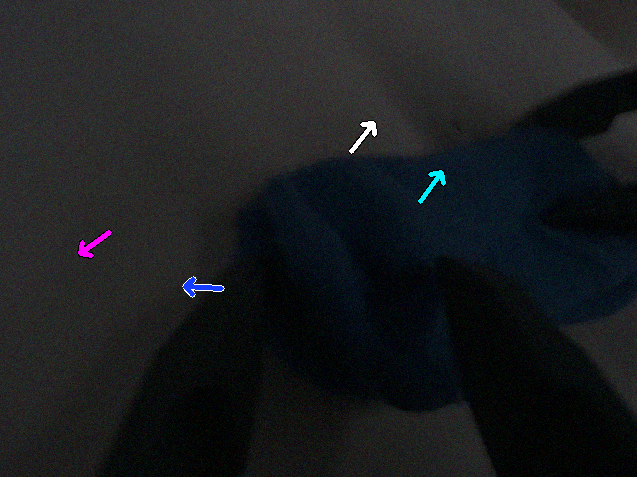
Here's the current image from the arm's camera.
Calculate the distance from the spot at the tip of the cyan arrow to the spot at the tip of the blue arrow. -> roughly 97 millimetres
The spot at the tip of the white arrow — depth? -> roughly 167 millimetres
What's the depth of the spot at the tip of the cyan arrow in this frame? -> roughly 143 millimetres
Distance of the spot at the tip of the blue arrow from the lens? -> roughly 100 millimetres
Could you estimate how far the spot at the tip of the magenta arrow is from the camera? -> roughly 98 millimetres
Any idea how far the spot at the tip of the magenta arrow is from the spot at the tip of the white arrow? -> roughly 121 millimetres
